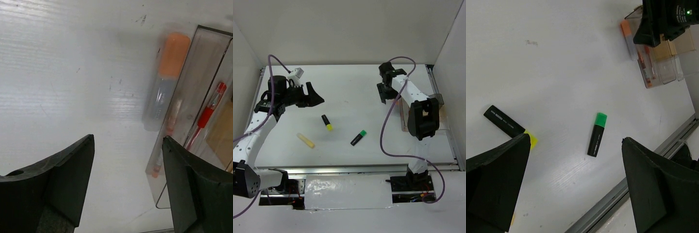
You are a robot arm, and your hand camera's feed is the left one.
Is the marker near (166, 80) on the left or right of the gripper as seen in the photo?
Right, that's it.
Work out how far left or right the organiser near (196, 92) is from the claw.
That's 8.3 cm right.
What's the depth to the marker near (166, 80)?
It's about 22.1 cm away.
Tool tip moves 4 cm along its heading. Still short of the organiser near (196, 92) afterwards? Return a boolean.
true
